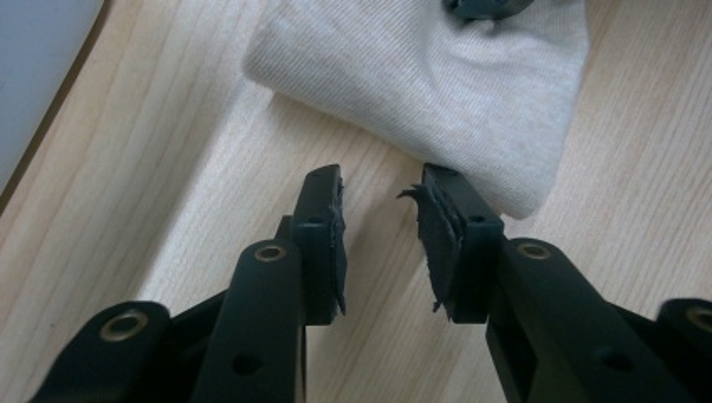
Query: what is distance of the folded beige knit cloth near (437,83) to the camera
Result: 3.4 inches
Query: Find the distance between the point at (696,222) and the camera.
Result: 4.6 inches
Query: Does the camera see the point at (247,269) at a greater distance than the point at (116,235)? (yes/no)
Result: no
